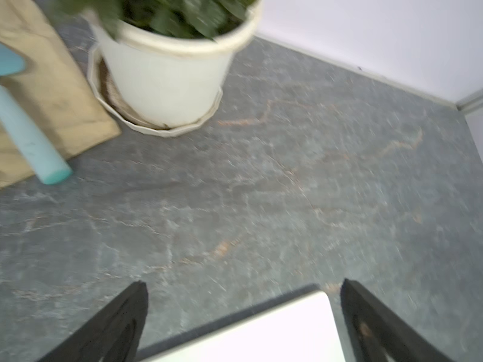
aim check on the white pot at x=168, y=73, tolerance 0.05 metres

No

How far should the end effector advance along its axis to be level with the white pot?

0.132 metres

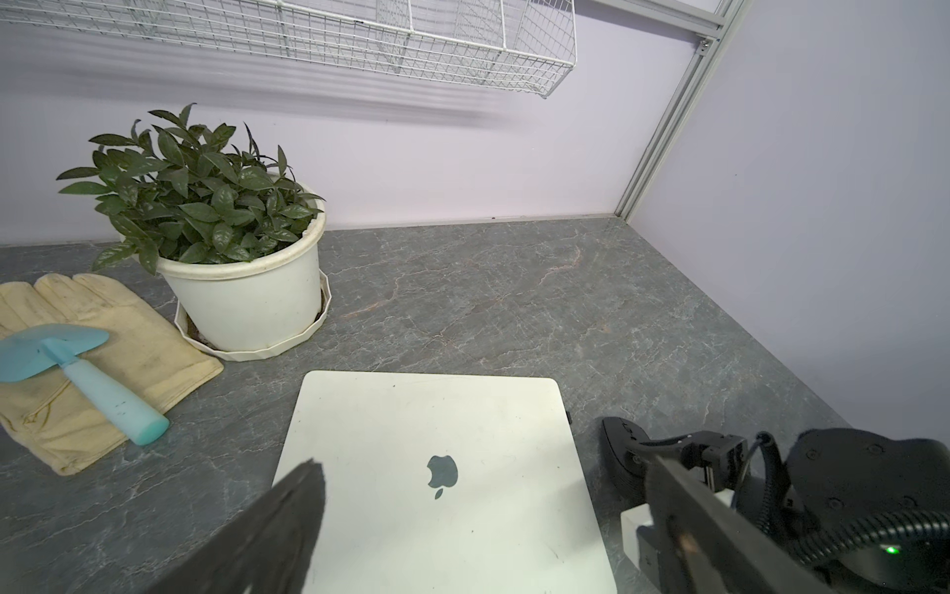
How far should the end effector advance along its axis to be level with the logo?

0.165 metres

